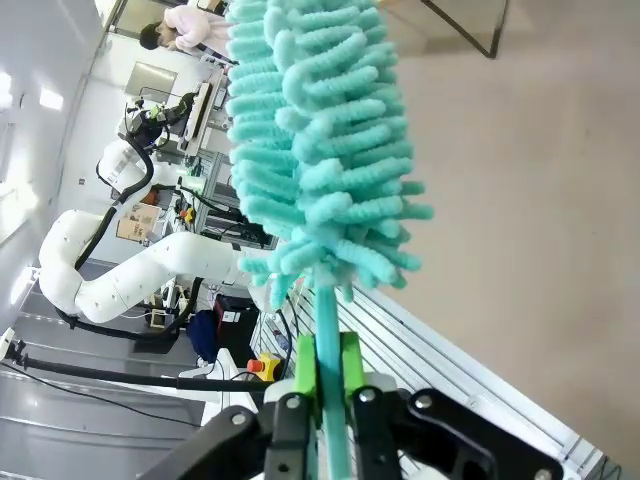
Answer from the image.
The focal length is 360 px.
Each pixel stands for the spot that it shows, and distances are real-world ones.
The segment joining pixel column 177, row 358 and pixel column 227, row 432 has a length of 441.8 centimetres.
Pixel column 617, row 349 appears at a camera distance of 24.7 centimetres.
Relative to the camera, pixel column 196, row 465 sits at a depth of 7.8 centimetres.
The z-distance from the camera to pixel column 510, row 391 is 44.9 centimetres.
